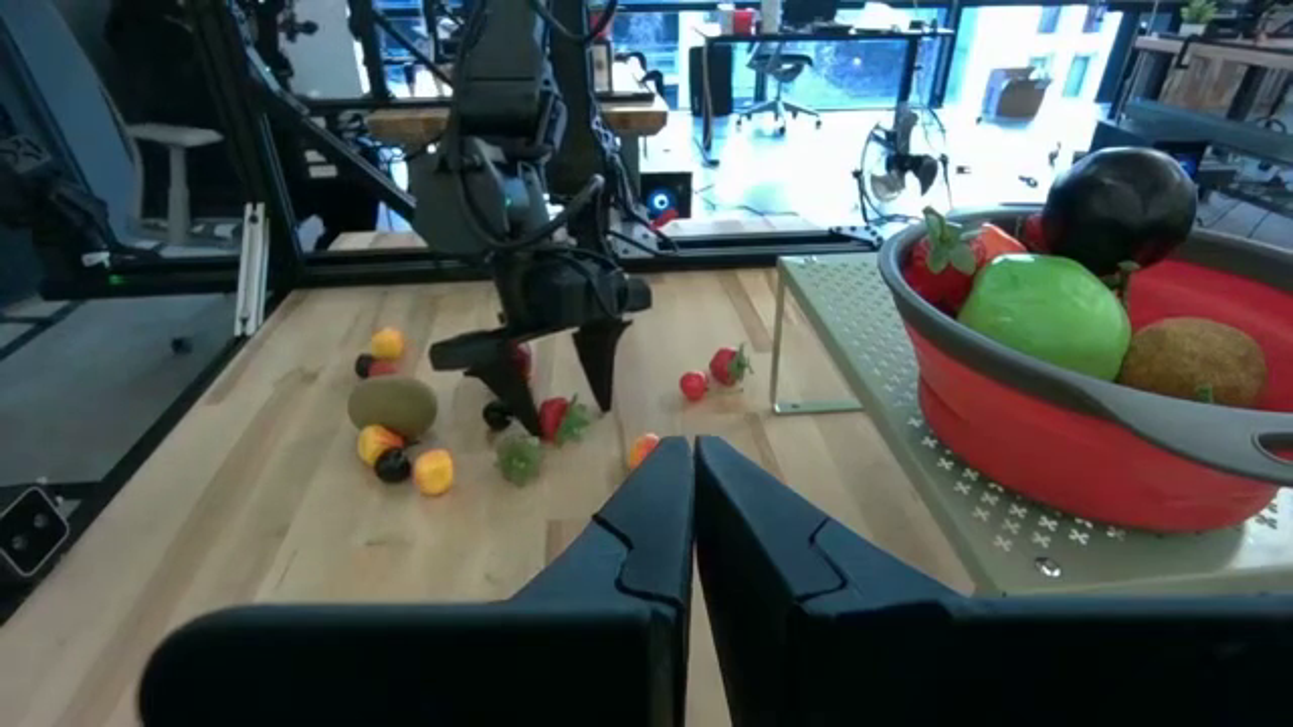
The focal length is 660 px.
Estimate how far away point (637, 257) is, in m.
0.808
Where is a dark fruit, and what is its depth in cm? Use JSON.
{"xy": [392, 467], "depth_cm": 47.8}
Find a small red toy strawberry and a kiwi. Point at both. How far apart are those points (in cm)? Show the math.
Small red toy strawberry: at (562, 414), depth: about 52.0 cm
Kiwi: at (392, 400), depth: about 51.1 cm
Difference in the image plane: about 13.2 cm
Depth difference = 52.0 - 51.1 = 0.9 cm
Distance = sqrt(difference in the image plane^2 + depth difference^2) = sqrt(13.2^2 + 0.9^2) = 13.2 cm
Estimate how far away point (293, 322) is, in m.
0.710
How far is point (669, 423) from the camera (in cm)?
54.9
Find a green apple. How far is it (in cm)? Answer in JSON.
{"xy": [1039, 305], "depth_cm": 25.7}
